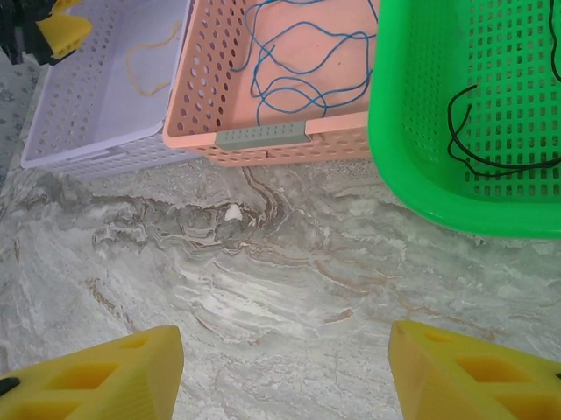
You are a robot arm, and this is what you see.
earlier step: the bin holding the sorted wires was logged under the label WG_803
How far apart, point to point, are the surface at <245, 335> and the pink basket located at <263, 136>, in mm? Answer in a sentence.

The actual distance between the surface at <245, 335> and the pink basket located at <263, 136> is close to 176 mm.

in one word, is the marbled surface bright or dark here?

bright

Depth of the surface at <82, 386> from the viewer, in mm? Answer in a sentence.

The surface at <82, 386> appears at a camera distance of 73 mm.

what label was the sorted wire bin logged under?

it was logged under WG_803.

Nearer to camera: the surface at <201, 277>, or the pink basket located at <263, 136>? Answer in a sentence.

Between the surface at <201, 277> and the pink basket located at <263, 136>, the one closer to the camera is the pink basket located at <263, 136>.

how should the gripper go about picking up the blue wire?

pinch one loose strand and lift slowly so the loops don't snag on the basket.

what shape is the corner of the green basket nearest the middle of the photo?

smoothly rounded

